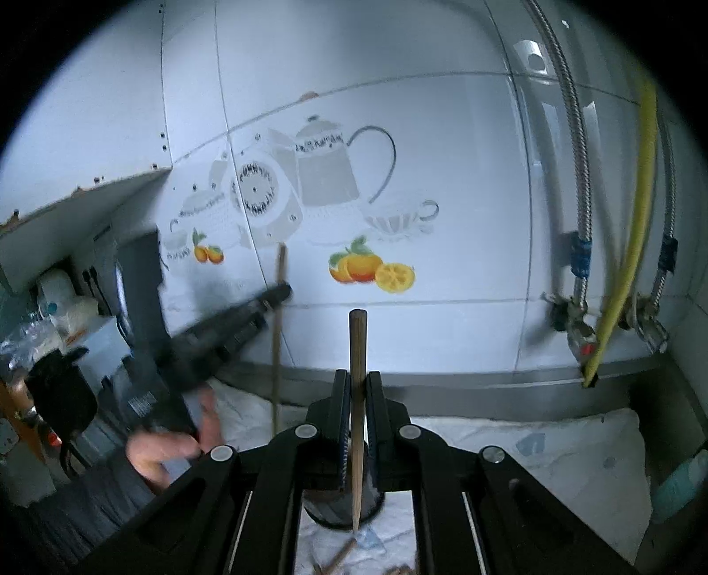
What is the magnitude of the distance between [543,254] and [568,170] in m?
0.099

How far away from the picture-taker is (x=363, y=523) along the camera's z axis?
10.32 inches

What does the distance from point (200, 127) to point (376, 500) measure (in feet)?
1.786

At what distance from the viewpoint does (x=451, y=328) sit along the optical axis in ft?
1.032

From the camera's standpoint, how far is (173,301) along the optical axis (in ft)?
1.447

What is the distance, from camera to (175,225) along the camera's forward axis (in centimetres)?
35.2

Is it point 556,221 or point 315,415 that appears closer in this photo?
point 315,415

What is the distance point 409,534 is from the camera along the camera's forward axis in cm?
24.1

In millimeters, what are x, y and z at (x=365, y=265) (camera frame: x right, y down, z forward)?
(11, -44, 306)

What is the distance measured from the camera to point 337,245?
0.303 meters

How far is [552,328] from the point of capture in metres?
0.273

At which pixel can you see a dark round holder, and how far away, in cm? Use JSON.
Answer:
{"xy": [327, 508], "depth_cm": 22.3}

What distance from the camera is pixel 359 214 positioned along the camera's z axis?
279mm

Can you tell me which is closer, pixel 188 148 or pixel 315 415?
pixel 315 415

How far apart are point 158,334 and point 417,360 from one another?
0.996 ft

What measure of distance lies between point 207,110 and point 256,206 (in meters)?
0.165

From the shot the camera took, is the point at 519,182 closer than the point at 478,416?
Yes

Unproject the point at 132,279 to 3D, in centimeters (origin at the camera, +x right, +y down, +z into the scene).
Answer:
(-12.9, -1.5, 11.6)
